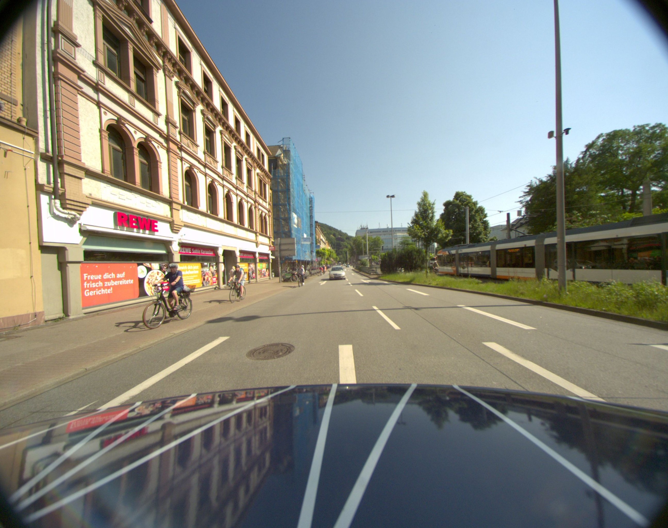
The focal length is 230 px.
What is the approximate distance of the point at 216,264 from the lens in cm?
1676

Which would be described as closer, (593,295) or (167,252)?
(593,295)

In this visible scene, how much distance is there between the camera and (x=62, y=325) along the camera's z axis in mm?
7206

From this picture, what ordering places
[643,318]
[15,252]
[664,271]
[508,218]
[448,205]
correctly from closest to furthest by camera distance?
[643,318], [15,252], [664,271], [508,218], [448,205]

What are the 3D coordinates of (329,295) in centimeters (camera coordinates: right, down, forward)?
(-33, 157, 1298)

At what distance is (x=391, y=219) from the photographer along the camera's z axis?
126 ft

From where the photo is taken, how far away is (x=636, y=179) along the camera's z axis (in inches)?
1285

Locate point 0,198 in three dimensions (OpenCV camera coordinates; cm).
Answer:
(-862, -176, 603)

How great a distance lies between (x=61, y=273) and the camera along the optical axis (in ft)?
24.4

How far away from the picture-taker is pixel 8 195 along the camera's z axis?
6177 millimetres

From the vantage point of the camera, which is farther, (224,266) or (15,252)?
(224,266)

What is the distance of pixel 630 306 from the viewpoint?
621cm

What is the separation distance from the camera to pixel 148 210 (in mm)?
10737

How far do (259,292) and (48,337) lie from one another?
9.99m

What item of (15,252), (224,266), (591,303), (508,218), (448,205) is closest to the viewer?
(15,252)

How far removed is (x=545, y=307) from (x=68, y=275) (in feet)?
51.7

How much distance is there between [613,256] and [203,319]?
696 inches

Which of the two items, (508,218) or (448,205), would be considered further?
(448,205)

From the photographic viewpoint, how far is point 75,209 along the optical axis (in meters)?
7.59

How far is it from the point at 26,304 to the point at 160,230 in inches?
226

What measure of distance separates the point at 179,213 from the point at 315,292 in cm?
875

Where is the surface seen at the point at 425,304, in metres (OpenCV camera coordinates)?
(3.63, 1.52, 9.49)

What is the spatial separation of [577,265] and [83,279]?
22024mm
